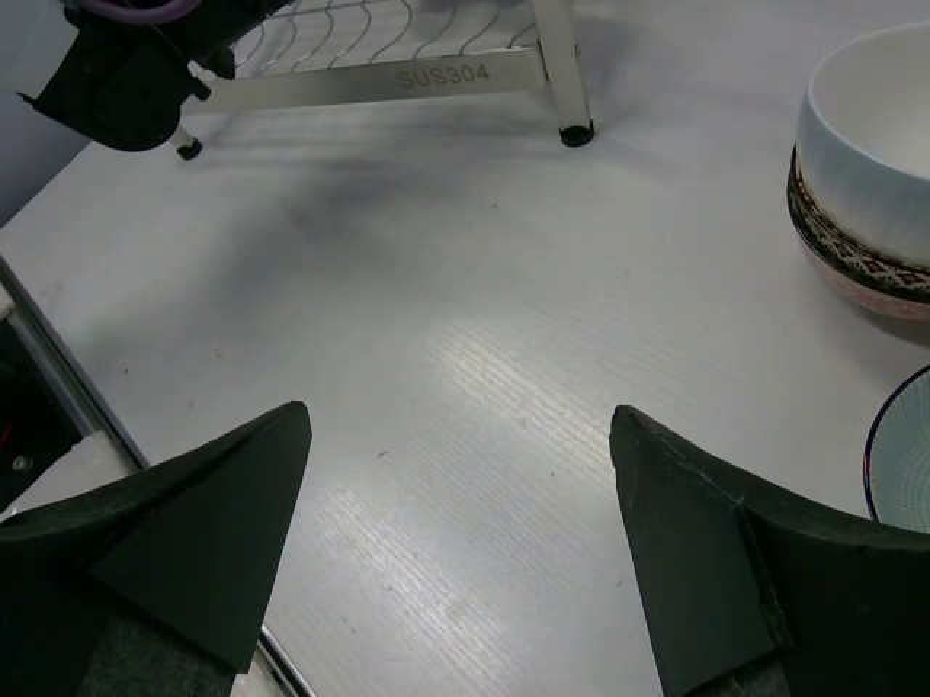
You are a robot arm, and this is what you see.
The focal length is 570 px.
| L/R offset from the fingertips to the rack leg seen at [560, 42] | 5.2 centimetres right |
| the small white bowl seen at [895, 468] ahead of fingertips along the tool axis | 2.0 centimetres |
| the rack leg seen at [560, 42] observed depth | 33.4 centimetres |
